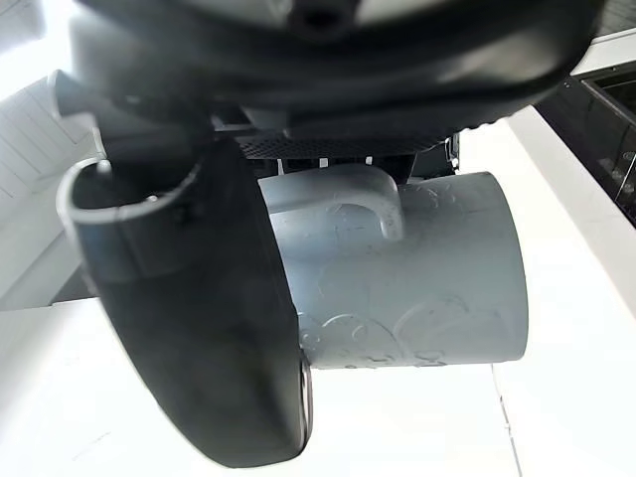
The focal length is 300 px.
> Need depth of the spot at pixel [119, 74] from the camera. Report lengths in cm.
approximately 4.4cm
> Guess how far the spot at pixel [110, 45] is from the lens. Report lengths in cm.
approximately 4.2cm
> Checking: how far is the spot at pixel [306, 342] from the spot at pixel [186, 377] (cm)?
approximately 3.9cm
